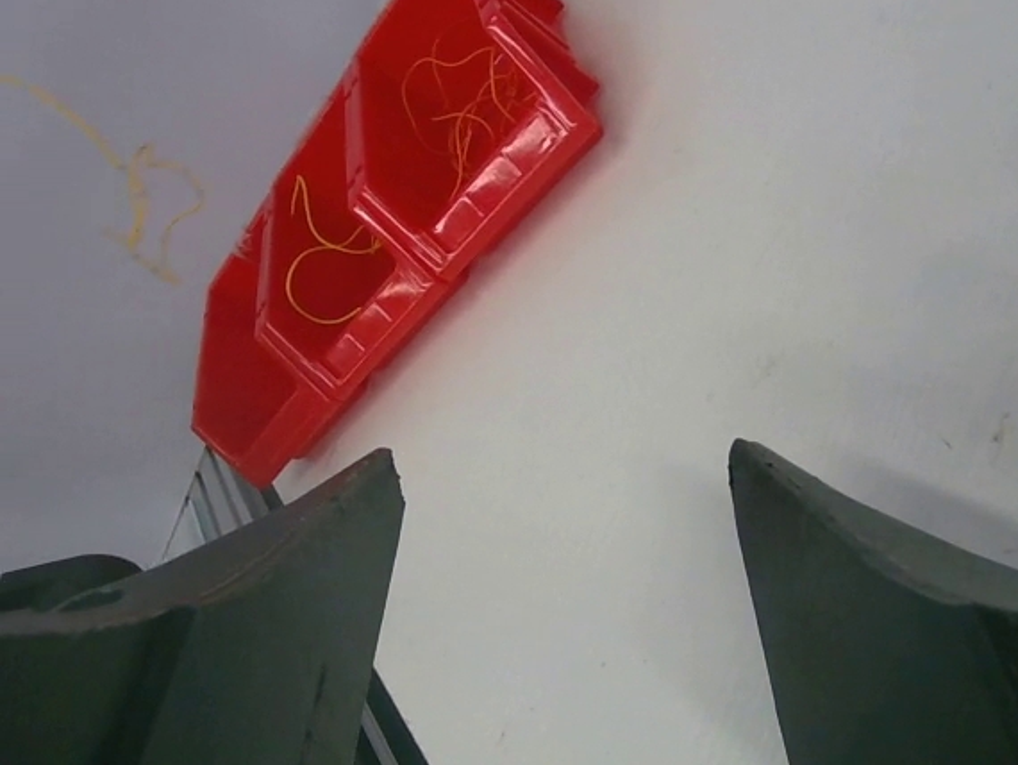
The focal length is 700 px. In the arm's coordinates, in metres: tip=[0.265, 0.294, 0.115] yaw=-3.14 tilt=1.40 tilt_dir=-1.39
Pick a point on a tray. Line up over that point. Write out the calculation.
Tray: pixel (518, 154)
Spot straight below the gripper: (819, 534)
Error right in the image ≈ -0.102 m
Error up in the image ≈ 0.192 m
Image right, in the arm's axes = (cos(yaw), sin(yaw)) = (cos(-3.14), sin(-3.14)) = (-1.000, -0.002)
Image up, in the arm's axes = (-sin(yaw), cos(yaw)) = (0.002, -1.000)
Move = error right × image right + error up × image up = -0.102 × (-1.000, -0.002) + 0.192 × (0.002, -1.000) = (0.102, -0.192) m
Goal = tip + move = (0.265, 0.294) + (0.102, -0.192) = (0.367, 0.102) m
Distance to move = √(0.102² + (-0.192)²) = 0.217 m
Lined up before moving (within 0.02 m)? 0.217 ≥ 0.02, so no
